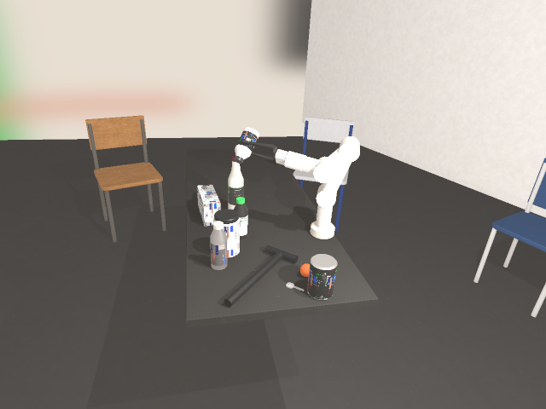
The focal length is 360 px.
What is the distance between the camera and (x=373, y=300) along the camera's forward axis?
3.381 ft

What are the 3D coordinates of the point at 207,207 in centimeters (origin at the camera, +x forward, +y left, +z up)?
(132.2, 23.7, -1.1)

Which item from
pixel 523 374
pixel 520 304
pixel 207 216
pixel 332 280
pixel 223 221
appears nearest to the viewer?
pixel 332 280

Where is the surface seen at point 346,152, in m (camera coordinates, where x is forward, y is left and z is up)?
(1.159, -0.235, 0.167)

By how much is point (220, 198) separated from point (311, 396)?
1.014 m

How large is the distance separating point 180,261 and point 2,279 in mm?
1106

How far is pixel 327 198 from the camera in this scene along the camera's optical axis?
124.1 centimetres

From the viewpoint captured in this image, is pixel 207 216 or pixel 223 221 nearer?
pixel 223 221

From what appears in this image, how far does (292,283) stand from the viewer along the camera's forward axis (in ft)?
3.512

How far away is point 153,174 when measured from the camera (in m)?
2.834

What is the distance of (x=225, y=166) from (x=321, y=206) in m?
0.817

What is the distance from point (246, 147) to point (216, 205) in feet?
0.818

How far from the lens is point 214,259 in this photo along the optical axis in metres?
1.102

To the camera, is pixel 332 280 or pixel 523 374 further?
pixel 523 374

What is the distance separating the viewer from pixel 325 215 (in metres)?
1.280

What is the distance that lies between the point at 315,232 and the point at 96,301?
158.1 centimetres

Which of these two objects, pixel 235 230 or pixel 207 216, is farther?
pixel 207 216

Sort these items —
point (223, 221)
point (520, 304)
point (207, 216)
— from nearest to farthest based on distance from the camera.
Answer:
point (223, 221) → point (207, 216) → point (520, 304)

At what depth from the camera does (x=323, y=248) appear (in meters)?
1.255

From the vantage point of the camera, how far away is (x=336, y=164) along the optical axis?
3.831 feet

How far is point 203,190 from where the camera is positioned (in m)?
1.417

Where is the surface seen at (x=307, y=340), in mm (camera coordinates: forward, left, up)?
(1997, -189, -745)

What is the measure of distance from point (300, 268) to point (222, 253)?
24.1 cm
